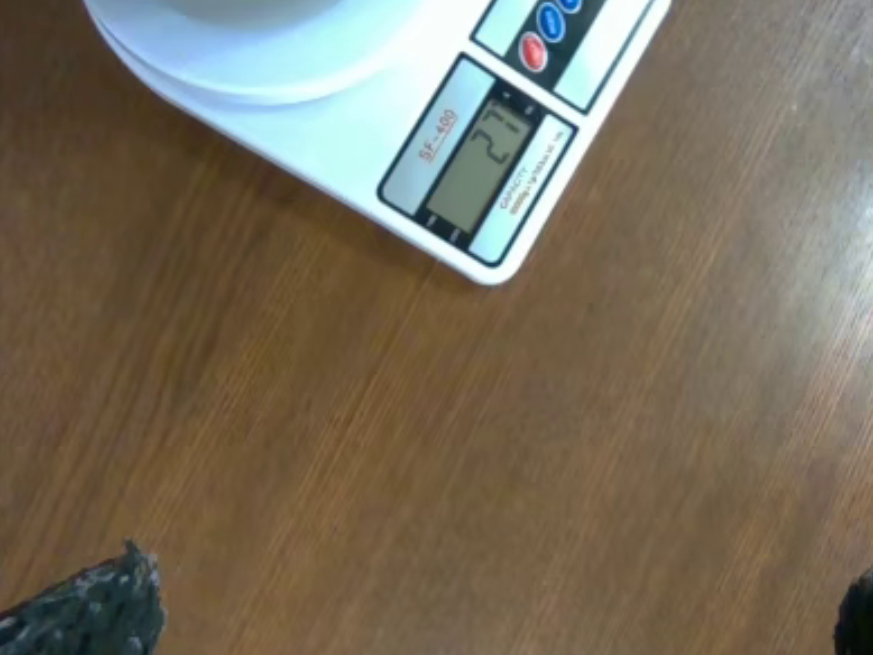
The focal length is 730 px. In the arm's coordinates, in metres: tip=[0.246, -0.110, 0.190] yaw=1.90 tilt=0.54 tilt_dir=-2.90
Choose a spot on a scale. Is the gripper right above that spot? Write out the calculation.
Scale: pixel (416, 70)
Spot straight below the gripper: (482, 473)
Error right in the image ≈ -0.028 m
Error up in the image ≈ 0.156 m
Image right, in the arm's axes = (cos(yaw), sin(yaw)) = (cos(1.90), sin(1.90)) = (-0.323, 0.946)
Image up, in the arm's axes = (-sin(yaw), cos(yaw)) = (-0.946, -0.323)
Move = error right * image right + error up * image up = -0.028 * (-0.323, 0.946) + 0.156 * (-0.946, -0.323) = (-0.139, -0.077) m
Goal = tip + move = (0.246, -0.110) + (-0.139, -0.077) = (0.107, -0.187) m
Length of the move = sqrt((-0.139)^2 + (-0.077)^2) = 0.159 m
Lined up (within 0.02 m)? 0.159 >= 0.02, so no
